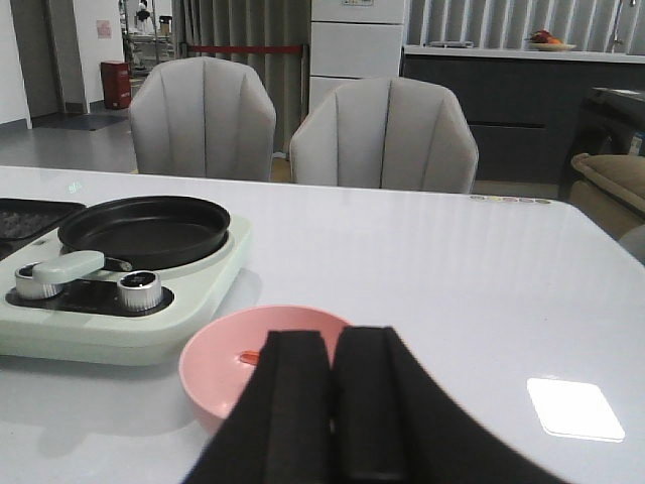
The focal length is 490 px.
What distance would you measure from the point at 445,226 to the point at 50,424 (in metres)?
0.563

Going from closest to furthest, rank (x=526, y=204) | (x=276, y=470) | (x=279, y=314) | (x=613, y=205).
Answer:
(x=276, y=470) < (x=279, y=314) < (x=526, y=204) < (x=613, y=205)

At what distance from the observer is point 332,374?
0.096 m

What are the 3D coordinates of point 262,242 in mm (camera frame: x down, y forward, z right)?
(16, 665, -77)

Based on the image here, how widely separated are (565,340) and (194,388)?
35.2cm

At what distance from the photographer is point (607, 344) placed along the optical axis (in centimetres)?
47.3

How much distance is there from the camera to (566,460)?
1.120 ft

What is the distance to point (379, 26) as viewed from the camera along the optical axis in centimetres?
297.6

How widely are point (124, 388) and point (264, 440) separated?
1.180 feet

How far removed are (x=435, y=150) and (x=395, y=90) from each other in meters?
0.208

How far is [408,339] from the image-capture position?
1.531ft

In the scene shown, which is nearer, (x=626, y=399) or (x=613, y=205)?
(x=626, y=399)

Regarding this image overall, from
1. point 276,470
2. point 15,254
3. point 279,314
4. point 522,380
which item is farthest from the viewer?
point 15,254

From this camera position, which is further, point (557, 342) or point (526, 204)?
point (526, 204)

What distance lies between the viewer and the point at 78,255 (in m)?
0.392

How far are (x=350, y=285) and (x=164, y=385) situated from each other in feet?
0.773

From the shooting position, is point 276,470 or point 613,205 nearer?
point 276,470

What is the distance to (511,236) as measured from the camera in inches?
28.22

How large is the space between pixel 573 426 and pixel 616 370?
0.099m

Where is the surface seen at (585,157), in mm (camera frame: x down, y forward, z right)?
(-226, 1560, 827)

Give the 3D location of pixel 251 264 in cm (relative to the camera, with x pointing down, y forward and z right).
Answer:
(4.2, 60.2, -8.3)

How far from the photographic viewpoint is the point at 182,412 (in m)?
0.368

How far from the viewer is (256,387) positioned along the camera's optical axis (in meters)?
0.088
